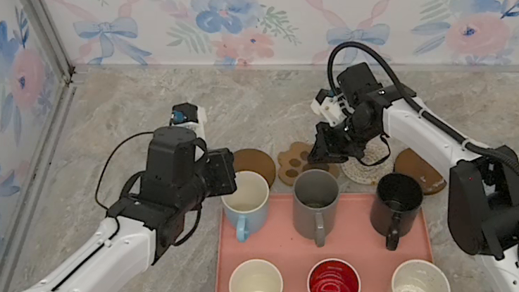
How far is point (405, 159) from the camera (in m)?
1.062
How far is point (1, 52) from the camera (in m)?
1.011
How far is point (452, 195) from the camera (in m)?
0.682
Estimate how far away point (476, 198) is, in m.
0.669
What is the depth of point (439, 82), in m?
1.208
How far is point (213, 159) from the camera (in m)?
0.782
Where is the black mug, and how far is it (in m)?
(396, 207), 0.970 m
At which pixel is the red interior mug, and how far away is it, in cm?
(334, 286), 88.5 cm
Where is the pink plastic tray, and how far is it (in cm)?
(355, 240), 95.3 cm
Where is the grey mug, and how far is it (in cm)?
(315, 195), 91.8 cm
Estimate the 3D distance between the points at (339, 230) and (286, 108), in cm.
30.9
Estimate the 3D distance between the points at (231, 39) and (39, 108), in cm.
45.4
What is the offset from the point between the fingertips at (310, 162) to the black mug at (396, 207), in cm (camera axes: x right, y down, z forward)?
15.4, 7.5, -9.0
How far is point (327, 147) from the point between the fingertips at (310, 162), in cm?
10.9
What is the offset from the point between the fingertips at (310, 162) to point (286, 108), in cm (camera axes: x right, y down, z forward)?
-4.7, -11.0, 9.7
